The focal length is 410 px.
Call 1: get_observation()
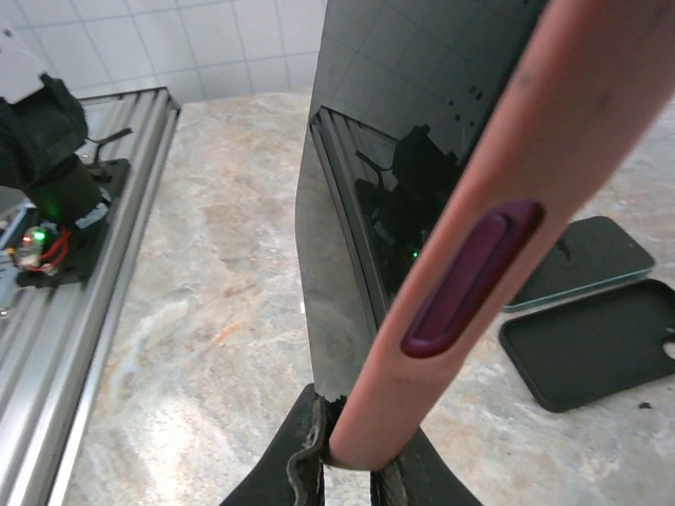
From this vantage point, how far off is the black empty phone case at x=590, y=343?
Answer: 307 millimetres
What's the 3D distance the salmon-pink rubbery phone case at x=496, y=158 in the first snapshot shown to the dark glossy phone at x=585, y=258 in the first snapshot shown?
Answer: 372 millimetres
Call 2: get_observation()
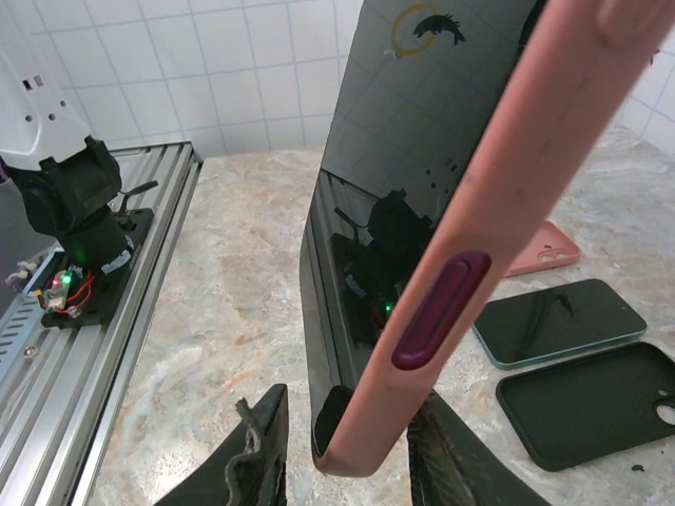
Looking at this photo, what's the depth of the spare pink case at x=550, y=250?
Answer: 448 millimetres
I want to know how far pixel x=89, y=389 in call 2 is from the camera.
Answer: 362 millimetres
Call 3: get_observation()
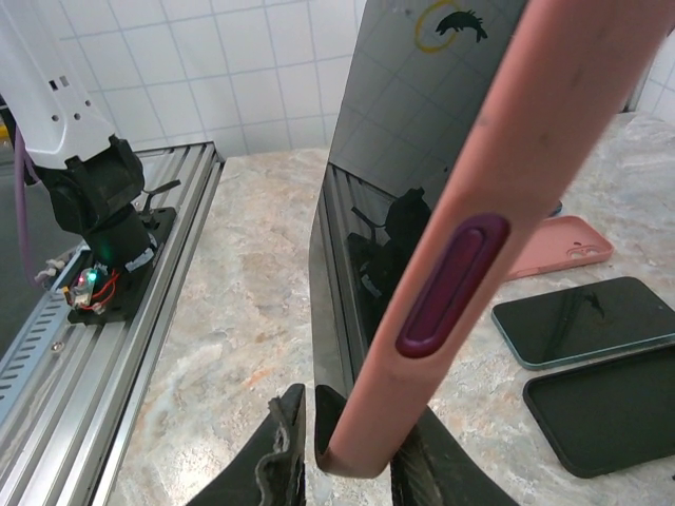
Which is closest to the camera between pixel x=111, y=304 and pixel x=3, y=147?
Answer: pixel x=111, y=304
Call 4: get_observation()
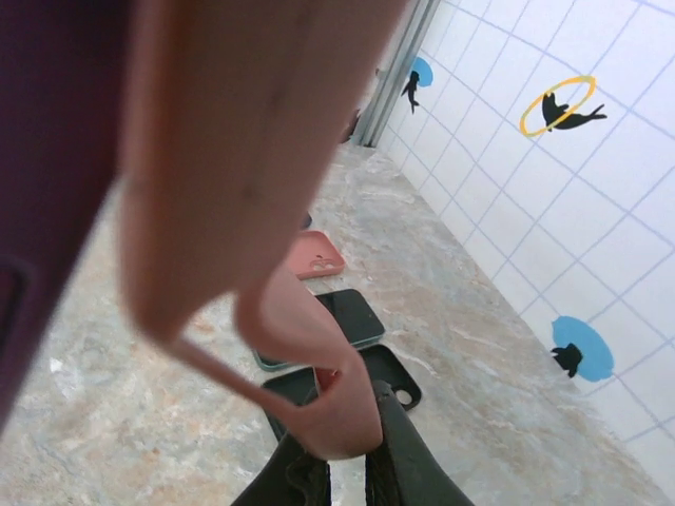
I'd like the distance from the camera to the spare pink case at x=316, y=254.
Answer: 513 millimetres
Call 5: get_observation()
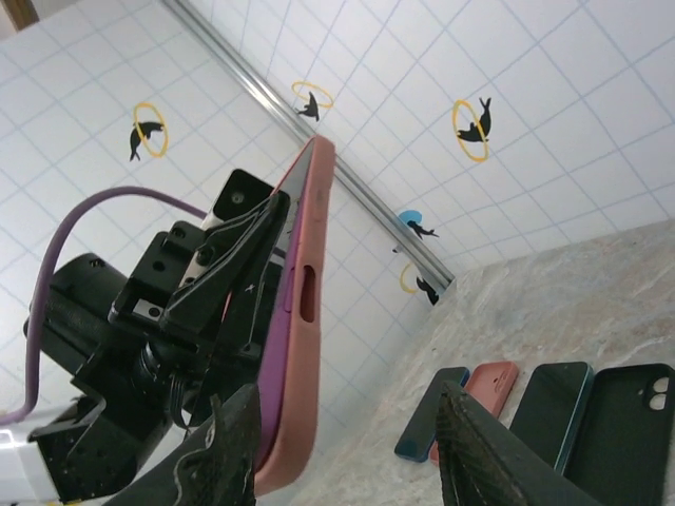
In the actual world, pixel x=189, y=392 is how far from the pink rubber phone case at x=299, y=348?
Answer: 179 millimetres
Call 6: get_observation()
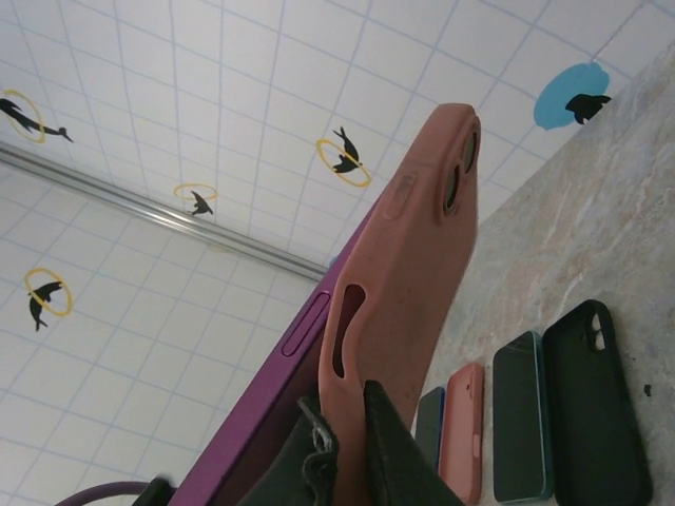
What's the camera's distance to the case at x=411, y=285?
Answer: 109 millimetres
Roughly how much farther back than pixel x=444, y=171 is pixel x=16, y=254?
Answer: 658 millimetres
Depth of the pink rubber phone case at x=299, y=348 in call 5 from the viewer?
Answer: 117 millimetres
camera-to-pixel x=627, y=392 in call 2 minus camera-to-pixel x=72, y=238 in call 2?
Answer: -102 millimetres
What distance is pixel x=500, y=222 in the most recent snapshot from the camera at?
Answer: 581 millimetres
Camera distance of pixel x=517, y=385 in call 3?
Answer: 326 millimetres
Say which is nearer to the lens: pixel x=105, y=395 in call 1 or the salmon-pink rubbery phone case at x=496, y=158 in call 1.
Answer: the salmon-pink rubbery phone case at x=496, y=158 in call 1
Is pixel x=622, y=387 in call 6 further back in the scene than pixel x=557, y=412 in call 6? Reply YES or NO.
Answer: NO
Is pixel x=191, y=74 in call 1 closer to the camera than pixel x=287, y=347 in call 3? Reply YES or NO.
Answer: NO
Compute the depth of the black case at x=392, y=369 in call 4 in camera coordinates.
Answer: 419 millimetres
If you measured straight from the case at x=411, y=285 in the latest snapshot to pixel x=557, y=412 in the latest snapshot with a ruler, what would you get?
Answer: 301 millimetres
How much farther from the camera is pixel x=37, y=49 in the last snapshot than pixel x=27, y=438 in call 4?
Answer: 347 millimetres
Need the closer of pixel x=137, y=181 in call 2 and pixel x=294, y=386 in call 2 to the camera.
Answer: pixel x=294, y=386 in call 2
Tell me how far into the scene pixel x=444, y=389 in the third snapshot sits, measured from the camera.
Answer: 330 millimetres
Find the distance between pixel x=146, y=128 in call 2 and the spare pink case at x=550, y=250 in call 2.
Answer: 655 millimetres
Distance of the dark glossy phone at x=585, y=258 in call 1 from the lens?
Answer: 354 millimetres
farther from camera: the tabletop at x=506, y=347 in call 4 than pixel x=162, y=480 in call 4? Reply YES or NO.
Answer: YES
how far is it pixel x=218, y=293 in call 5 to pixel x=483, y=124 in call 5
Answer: 542 millimetres
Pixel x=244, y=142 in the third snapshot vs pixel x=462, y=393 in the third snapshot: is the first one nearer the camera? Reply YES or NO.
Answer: NO
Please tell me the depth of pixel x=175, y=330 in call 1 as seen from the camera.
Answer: 347 millimetres
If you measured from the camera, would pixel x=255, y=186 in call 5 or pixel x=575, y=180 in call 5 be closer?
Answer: pixel x=255, y=186 in call 5
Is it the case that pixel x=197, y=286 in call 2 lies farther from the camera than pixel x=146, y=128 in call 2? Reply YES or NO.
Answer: NO
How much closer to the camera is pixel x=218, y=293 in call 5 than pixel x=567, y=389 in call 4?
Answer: 298 millimetres
